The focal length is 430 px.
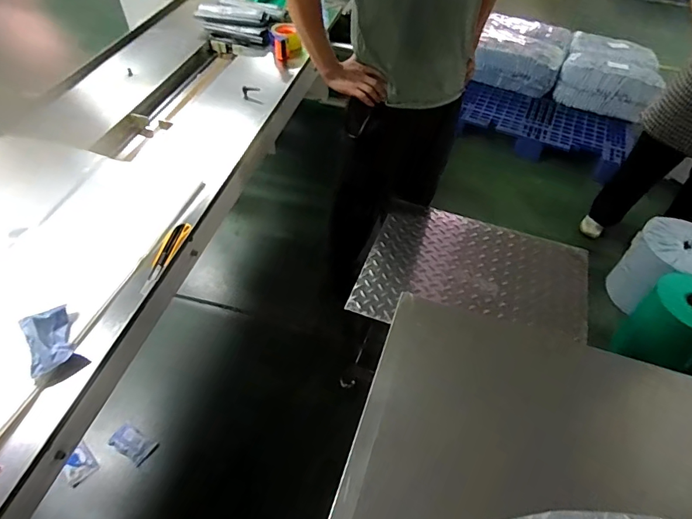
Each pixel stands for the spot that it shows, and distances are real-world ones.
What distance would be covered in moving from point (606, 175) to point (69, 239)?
247.1cm

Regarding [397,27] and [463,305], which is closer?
[397,27]

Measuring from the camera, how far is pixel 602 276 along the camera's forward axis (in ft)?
7.14

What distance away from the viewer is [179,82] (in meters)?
1.45

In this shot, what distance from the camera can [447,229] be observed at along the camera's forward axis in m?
1.45

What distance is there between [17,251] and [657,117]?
2232mm

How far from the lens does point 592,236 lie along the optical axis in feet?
7.26

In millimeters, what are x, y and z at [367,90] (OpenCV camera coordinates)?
(58, -443, 1136)

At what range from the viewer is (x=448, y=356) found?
0.95 meters

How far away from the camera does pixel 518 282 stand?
1.31 metres

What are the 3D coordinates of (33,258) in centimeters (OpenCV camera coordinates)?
(-62.1, -0.3, 90.6)

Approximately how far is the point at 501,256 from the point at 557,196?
4.238 ft

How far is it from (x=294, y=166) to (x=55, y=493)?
155.6cm

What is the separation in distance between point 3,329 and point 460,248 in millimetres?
1148

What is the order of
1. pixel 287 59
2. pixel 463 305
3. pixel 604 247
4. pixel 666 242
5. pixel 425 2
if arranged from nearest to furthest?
pixel 425 2 → pixel 463 305 → pixel 287 59 → pixel 666 242 → pixel 604 247

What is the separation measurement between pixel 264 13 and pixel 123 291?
1.19 meters

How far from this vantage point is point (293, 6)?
1.01 metres

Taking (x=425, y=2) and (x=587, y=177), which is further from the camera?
(x=587, y=177)

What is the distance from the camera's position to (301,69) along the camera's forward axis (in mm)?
1416

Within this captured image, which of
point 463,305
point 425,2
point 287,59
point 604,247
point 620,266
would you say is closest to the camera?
point 425,2

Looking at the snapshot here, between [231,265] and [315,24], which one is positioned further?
[231,265]

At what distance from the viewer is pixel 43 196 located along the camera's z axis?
1.02m

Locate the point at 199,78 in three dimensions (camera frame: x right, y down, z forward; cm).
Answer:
(-48.5, -60.6, 148.4)
